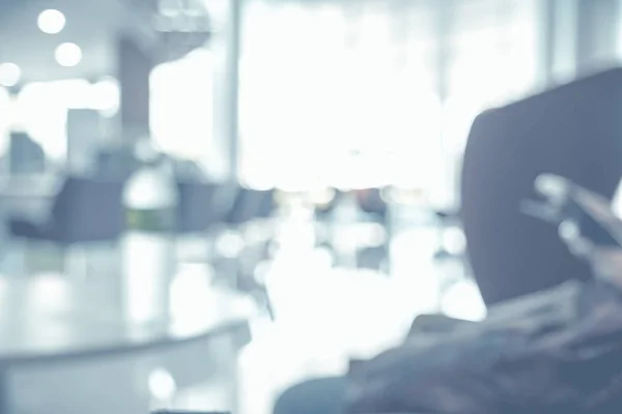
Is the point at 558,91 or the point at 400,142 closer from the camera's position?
the point at 558,91

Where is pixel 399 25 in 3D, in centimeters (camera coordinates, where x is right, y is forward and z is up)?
(110, 966, 225)

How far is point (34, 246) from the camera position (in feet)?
21.7

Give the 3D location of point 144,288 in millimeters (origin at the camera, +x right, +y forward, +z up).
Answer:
(-478, 2242, -234)

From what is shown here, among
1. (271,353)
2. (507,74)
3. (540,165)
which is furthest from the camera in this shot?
(507,74)

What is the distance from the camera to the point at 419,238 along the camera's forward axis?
10.1m

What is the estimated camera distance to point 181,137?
9.22m

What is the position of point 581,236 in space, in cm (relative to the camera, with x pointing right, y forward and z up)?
(30, 86, -3)

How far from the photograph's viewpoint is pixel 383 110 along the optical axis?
9.64m

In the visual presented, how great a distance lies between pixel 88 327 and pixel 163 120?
7.59 meters

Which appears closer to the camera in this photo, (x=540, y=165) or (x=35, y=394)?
(x=540, y=165)

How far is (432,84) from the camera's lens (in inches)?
376

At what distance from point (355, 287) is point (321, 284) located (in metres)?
0.34

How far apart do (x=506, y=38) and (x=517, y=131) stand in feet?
26.2

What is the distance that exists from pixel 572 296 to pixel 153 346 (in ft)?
2.95

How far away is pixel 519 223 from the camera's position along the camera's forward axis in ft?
4.68

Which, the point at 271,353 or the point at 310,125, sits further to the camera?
the point at 310,125

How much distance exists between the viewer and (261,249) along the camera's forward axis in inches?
307

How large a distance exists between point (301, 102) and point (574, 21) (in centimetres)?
332

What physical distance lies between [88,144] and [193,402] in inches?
249

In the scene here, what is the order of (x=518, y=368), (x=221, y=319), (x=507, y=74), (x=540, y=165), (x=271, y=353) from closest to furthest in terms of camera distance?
1. (x=518, y=368)
2. (x=540, y=165)
3. (x=221, y=319)
4. (x=271, y=353)
5. (x=507, y=74)

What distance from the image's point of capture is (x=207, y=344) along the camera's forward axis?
5.38 ft

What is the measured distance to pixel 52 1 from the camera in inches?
336
